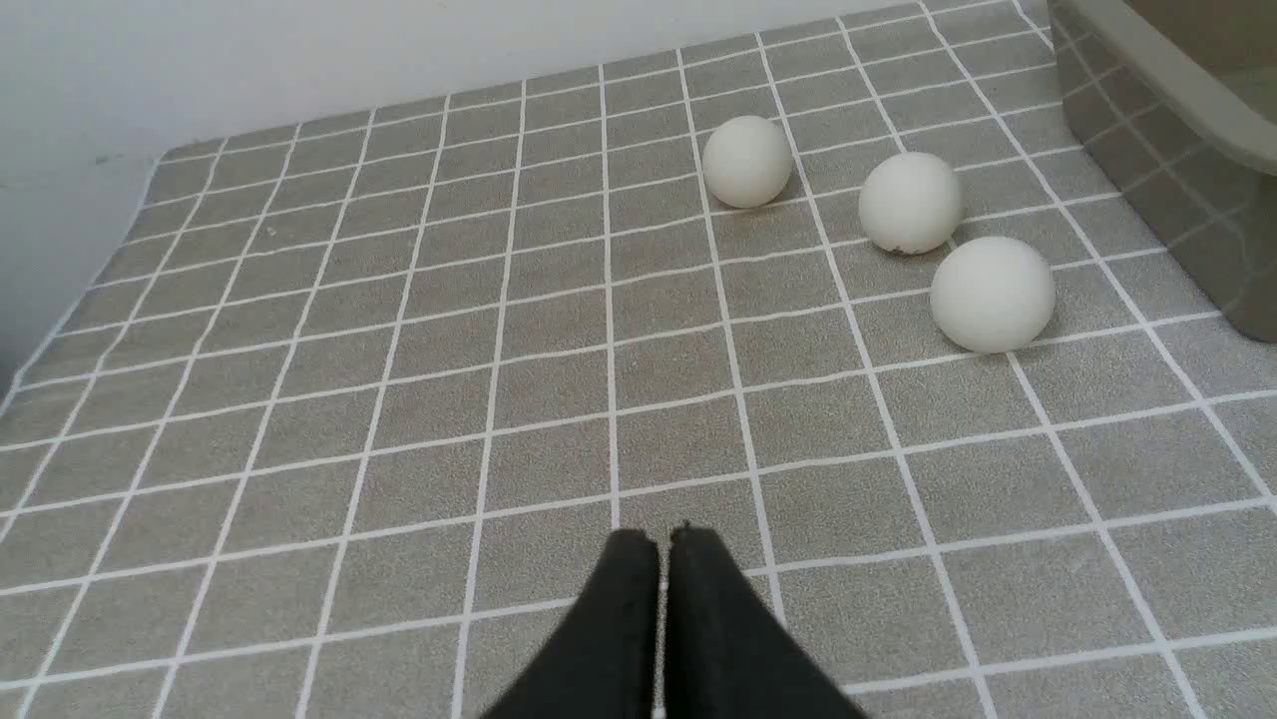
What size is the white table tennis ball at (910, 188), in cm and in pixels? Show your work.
Actual size: about 4.0 cm
Endpoints: (910, 152), (910, 254)
Size in pixels = 254 - 152 = 102 px
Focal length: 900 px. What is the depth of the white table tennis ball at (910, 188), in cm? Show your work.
Distance from the camera = focal length * actual size / size in pixels = 900 * 4.0 / 102 = 35.3 cm
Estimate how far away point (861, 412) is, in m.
0.315
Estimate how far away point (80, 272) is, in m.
0.501
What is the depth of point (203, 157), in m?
0.556
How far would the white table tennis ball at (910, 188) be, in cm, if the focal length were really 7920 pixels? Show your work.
Distance from the camera = focal length * actual size / size in pixels = 7920 * 4.0 / 102 = 310.6 cm
